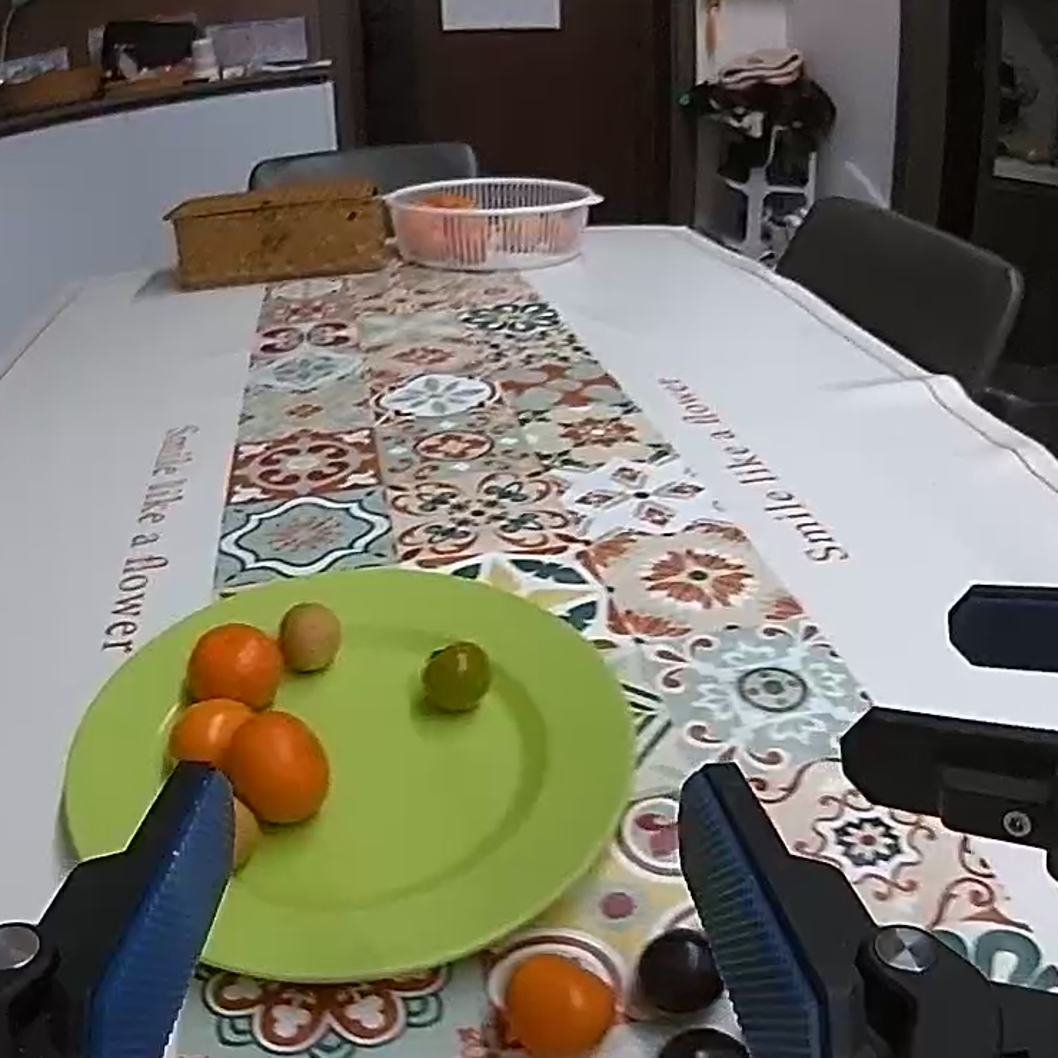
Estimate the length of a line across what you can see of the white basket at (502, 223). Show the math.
Real size ≈ 23.4 cm
Opposite edges: (393, 223), (586, 223)
Apparent size = 586 - 393 = 193 px
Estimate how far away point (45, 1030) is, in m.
0.068
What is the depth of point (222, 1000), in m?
0.254
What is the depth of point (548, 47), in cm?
217.6
